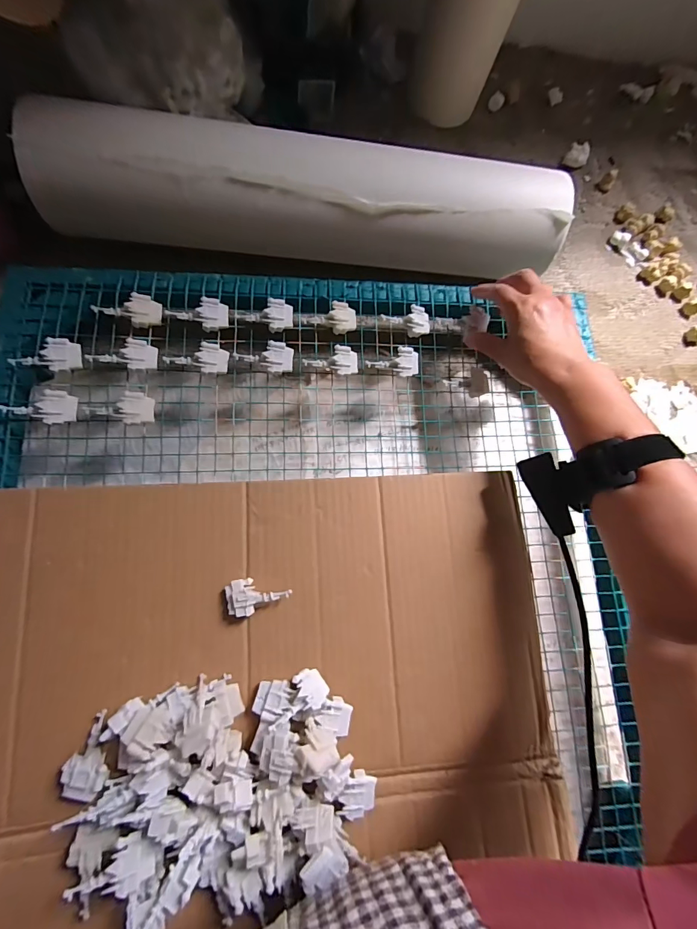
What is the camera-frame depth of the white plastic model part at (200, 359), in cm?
36.4
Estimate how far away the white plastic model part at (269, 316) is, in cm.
38.5
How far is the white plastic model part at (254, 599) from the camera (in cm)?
32.7
